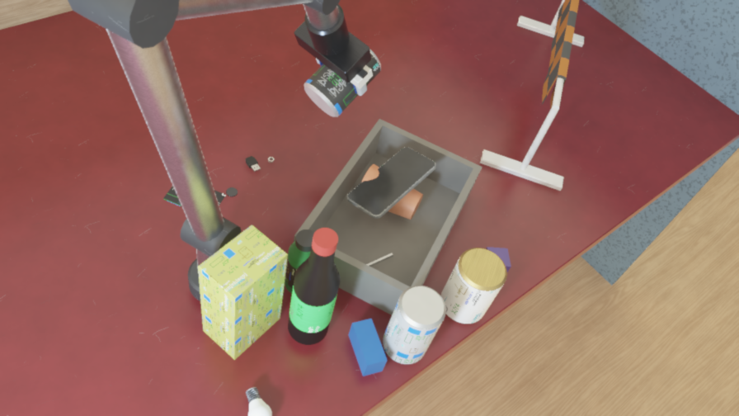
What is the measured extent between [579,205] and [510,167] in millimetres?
145

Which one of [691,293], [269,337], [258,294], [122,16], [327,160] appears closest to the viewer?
[122,16]

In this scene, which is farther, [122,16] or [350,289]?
[350,289]

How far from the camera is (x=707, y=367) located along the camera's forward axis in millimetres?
1841

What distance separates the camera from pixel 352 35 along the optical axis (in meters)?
0.905

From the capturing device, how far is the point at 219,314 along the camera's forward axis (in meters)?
0.822

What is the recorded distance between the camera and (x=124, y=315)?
902 millimetres

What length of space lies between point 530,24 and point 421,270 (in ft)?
2.698

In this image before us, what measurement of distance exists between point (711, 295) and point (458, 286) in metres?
1.446

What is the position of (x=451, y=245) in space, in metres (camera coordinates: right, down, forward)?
(0.139, 0.064, 1.077)

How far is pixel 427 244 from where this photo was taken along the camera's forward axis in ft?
3.496

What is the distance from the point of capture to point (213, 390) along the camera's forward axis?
86.0cm

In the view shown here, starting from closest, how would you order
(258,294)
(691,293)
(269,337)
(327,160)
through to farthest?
(258,294)
(269,337)
(327,160)
(691,293)

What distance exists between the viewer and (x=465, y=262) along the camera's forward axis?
0.924m

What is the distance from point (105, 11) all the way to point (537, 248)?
834mm

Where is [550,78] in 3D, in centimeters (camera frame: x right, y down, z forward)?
(33.6, -24.1, 117.8)

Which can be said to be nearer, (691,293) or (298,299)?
(298,299)

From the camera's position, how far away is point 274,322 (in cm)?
92.9

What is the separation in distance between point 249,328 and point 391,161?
1.237ft

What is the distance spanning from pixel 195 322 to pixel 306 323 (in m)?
0.170

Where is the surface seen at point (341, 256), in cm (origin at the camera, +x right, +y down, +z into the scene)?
(-4.1, 7.1, 93.6)

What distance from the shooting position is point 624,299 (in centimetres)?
194.1

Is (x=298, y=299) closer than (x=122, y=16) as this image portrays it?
No
